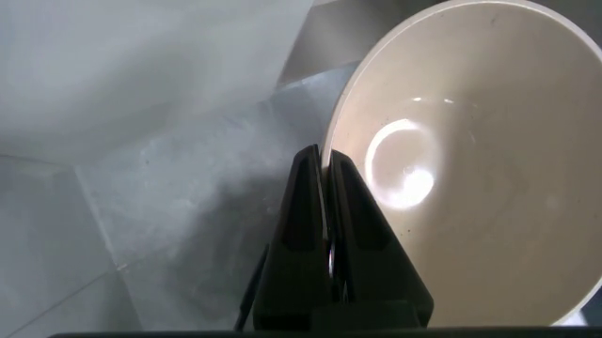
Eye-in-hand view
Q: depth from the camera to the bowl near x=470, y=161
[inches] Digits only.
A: 6.9
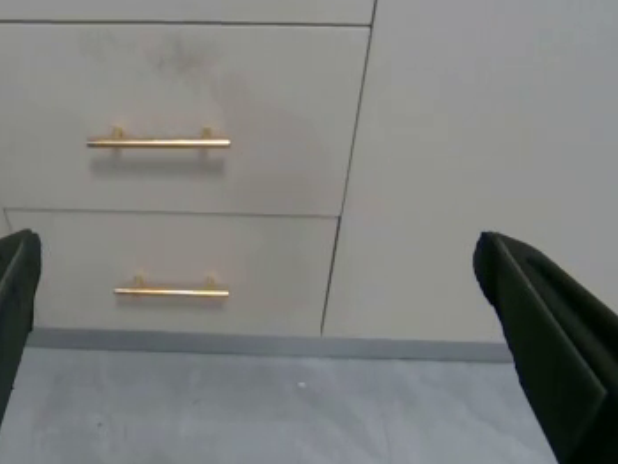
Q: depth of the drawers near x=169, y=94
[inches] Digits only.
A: 23.5
